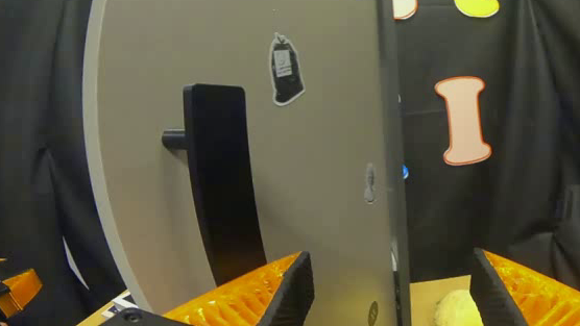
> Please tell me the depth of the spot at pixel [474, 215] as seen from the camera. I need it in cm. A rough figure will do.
91 centimeters
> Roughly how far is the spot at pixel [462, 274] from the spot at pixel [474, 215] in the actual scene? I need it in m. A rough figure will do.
0.24 meters
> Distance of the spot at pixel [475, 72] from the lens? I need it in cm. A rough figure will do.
86 centimeters
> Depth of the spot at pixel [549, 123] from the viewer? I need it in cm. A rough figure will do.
80 centimeters
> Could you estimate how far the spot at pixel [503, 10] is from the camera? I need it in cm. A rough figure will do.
82 centimeters
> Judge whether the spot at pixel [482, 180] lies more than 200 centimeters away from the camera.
Nope
